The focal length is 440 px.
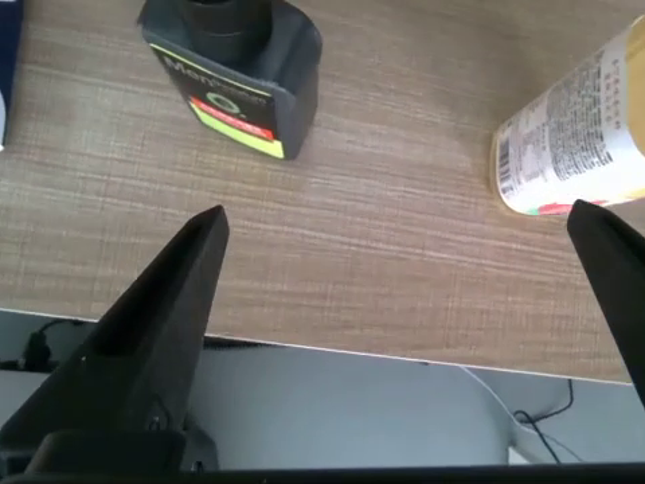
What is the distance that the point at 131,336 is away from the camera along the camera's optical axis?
0.083 m

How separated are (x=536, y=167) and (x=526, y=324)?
103 millimetres

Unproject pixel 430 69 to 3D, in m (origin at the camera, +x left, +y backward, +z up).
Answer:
(-0.071, -0.280, 0.114)

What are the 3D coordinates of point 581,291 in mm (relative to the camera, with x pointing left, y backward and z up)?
(-168, -268, -32)

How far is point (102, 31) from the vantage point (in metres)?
0.267

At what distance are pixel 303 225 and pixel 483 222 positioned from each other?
0.373 feet

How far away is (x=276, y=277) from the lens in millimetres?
257

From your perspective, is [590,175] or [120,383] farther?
[590,175]

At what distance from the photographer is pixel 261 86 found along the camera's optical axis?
163 mm

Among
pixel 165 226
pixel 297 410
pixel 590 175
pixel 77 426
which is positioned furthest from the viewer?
pixel 297 410

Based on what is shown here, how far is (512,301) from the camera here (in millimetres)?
264

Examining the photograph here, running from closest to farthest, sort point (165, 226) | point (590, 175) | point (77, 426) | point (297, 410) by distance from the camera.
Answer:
point (77, 426), point (590, 175), point (165, 226), point (297, 410)

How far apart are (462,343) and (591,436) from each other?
3.338 feet

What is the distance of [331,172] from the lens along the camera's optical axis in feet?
0.874

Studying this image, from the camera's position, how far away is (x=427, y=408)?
0.986 meters

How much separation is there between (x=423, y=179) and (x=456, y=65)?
0.272 feet

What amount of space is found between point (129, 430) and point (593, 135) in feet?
0.628

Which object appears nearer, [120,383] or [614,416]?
[120,383]

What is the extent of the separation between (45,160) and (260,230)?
126 mm

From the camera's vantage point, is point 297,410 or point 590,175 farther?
point 297,410

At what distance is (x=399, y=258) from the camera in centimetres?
26.3

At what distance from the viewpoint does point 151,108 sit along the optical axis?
26.4cm

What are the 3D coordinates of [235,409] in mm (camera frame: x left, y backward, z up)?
(186, -958, -362)
